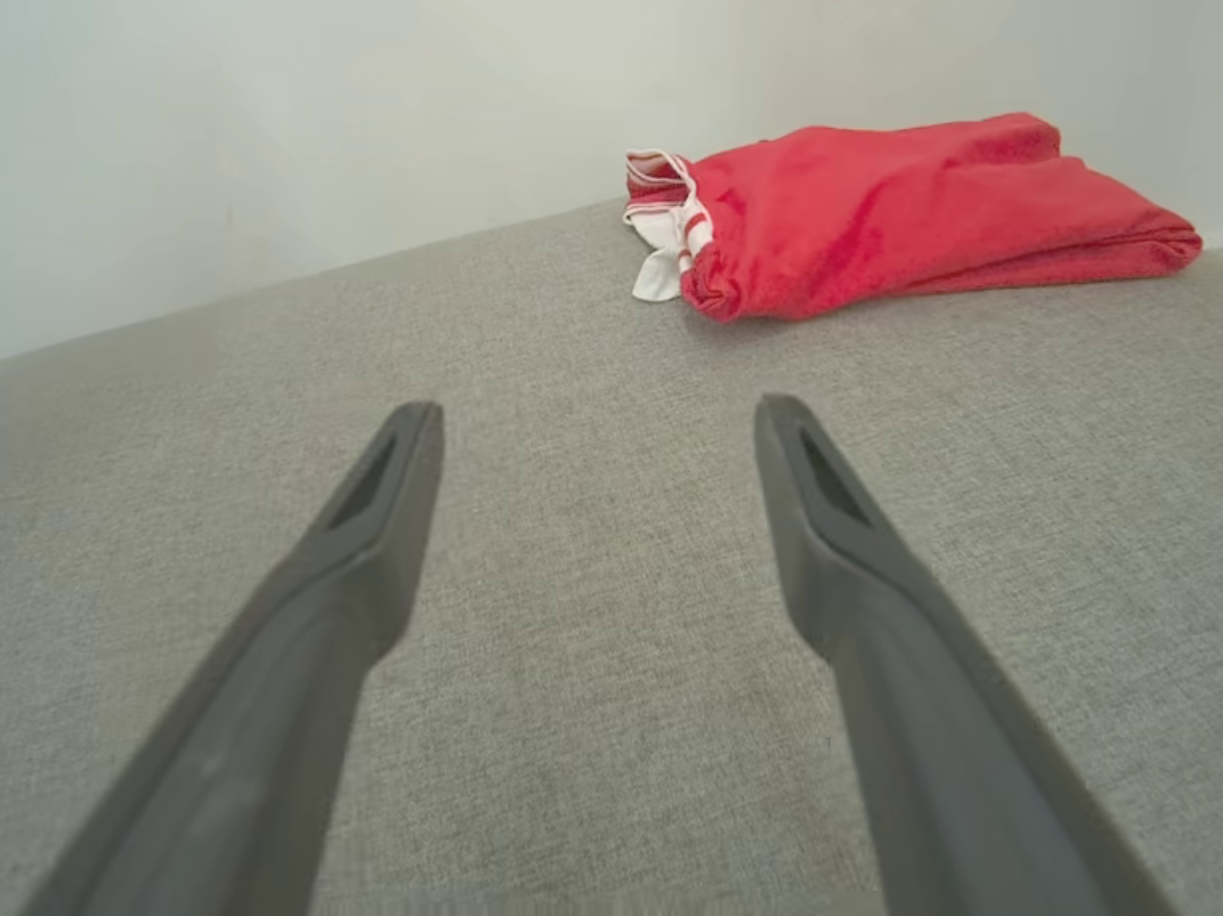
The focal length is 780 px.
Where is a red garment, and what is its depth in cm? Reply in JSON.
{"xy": [821, 219], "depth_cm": 30.5}
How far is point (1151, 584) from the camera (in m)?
0.196
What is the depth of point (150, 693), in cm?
20.7
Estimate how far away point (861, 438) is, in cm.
25.0
